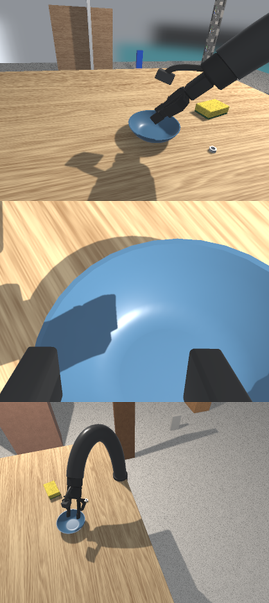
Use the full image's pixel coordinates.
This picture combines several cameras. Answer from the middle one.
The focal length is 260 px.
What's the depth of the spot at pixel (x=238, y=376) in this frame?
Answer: Depth: 15.2 cm.
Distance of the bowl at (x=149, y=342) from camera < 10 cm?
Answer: no
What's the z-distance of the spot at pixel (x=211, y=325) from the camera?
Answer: Depth: 16.1 cm.
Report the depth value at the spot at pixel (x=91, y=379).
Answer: 15.0 cm, roughly.
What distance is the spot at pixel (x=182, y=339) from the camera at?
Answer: That's 16.1 cm.
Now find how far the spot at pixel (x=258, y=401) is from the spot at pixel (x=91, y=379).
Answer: About 9.2 cm.
